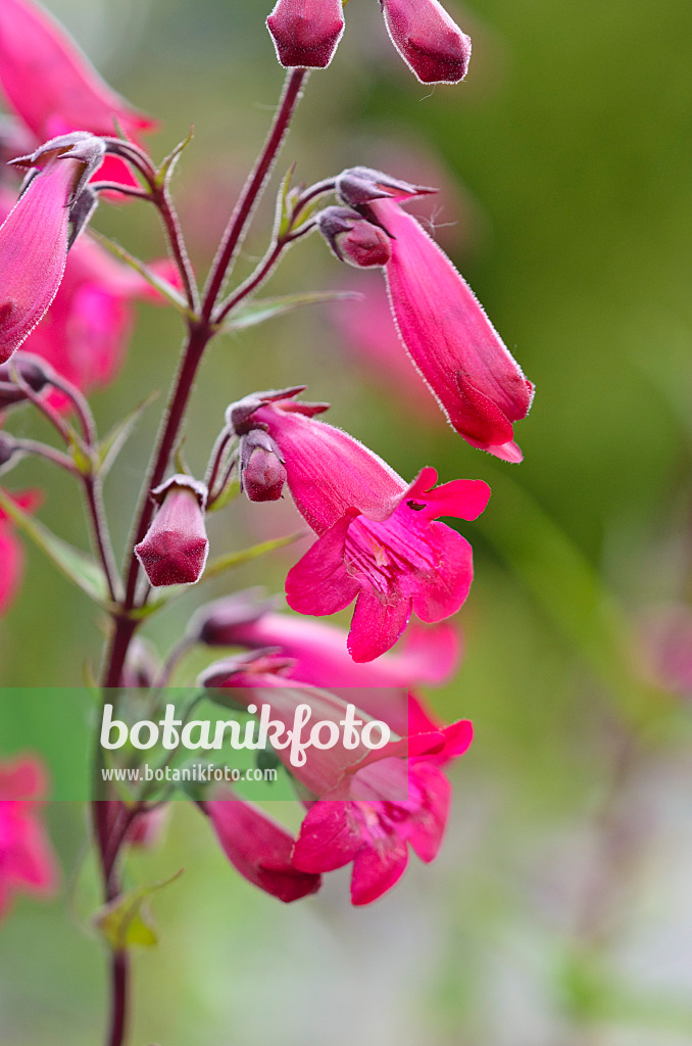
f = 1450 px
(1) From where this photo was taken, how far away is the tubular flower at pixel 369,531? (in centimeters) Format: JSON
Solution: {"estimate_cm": 16.1}
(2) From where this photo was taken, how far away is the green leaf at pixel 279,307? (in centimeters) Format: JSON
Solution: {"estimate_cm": 15.9}
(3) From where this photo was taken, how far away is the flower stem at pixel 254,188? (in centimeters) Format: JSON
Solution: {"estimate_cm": 15.4}
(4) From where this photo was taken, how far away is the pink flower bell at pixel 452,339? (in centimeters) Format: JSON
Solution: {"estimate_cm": 15.5}
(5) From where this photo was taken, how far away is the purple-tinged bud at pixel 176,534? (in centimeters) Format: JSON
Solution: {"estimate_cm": 14.3}
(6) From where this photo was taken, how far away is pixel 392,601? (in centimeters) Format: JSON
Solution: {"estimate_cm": 15.2}
